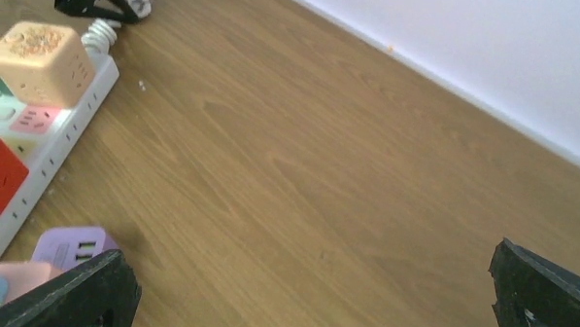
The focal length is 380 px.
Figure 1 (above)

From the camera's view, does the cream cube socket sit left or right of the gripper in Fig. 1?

left

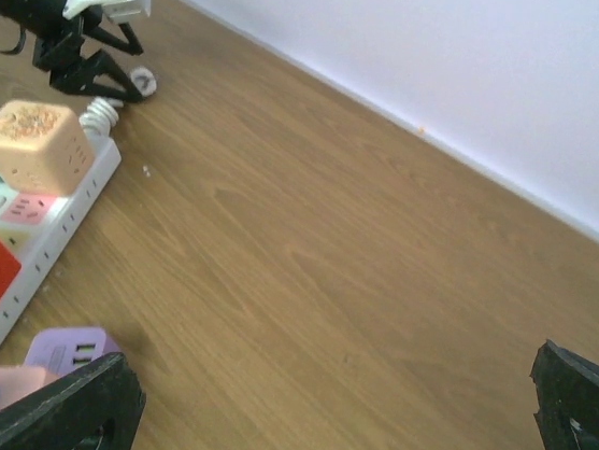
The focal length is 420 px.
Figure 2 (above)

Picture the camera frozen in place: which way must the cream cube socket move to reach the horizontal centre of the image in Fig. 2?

right

